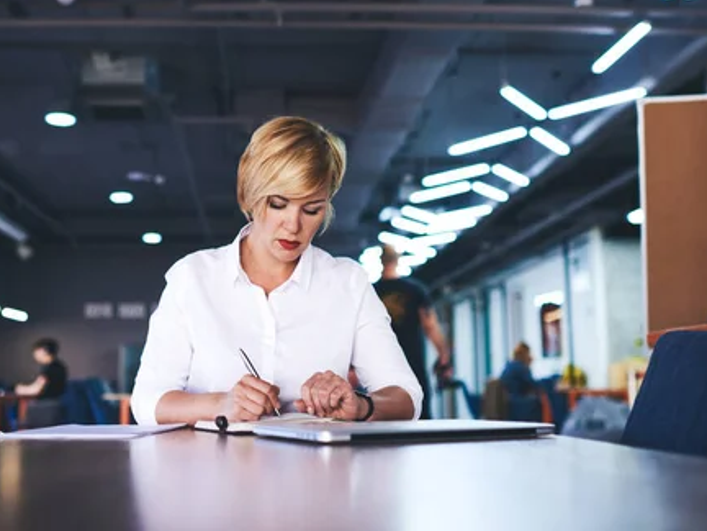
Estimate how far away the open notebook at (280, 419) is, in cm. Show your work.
Edges: (192, 426), (333, 419)
Physical span ≈ 23.9 cm
Span in the image = √((333 - 192)² + (426 - 419)²) = 141 px
Focal length ≈ 1010 px
Depth = focal length · physical span / span in the image = 1010 · 23.9 / 141 = 171.2 cm
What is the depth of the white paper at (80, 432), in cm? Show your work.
Edges: (0, 432), (170, 431)
Physical span ≈ 27.7 cm
Span in the image = √((170 - 0)² + (432 - 431)²) = 170 px
Depth = focal length · physical span / span in the image = 1010 · 27.7 / 170 = 164.6 cm
